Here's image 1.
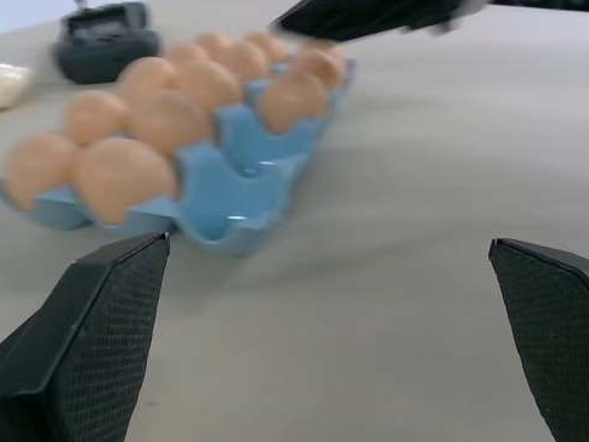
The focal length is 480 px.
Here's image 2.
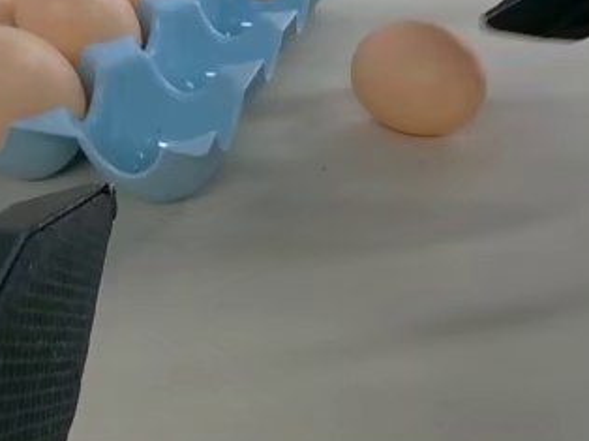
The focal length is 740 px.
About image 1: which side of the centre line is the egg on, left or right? left
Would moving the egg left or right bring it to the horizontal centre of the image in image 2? left
